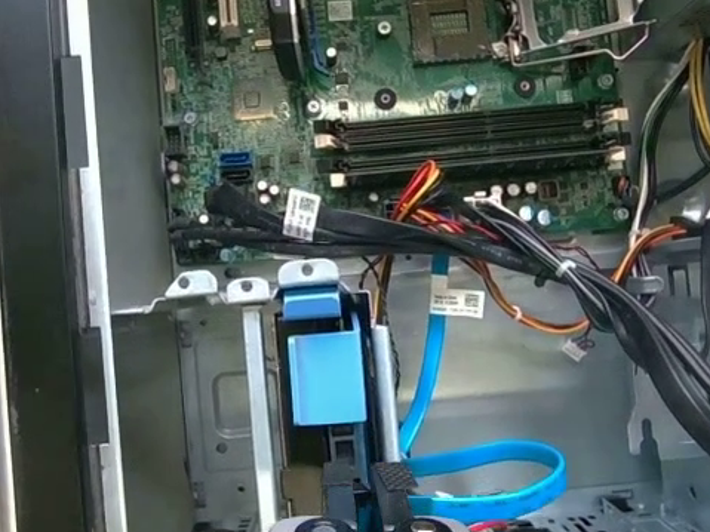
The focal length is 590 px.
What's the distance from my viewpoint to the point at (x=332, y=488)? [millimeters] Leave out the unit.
143
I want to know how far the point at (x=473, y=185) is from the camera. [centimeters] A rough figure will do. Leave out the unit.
31
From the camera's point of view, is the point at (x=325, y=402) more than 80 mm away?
yes
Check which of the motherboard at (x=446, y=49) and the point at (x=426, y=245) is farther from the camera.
motherboard at (x=446, y=49)
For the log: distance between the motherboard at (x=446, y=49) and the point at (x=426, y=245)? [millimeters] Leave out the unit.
129
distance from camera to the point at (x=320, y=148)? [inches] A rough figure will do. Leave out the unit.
12
